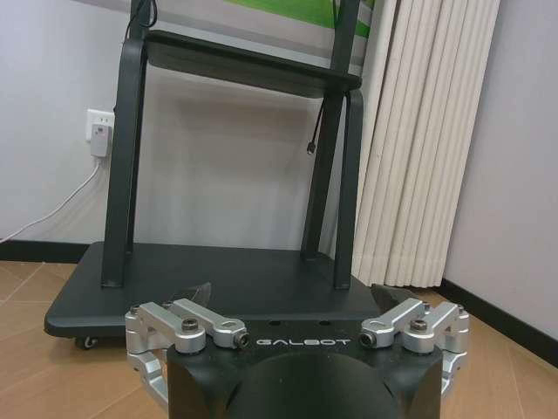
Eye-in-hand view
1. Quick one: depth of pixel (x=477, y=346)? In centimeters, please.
About 84.0 cm
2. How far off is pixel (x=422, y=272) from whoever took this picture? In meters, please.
About 1.104 m
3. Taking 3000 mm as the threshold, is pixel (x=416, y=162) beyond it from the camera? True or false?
False
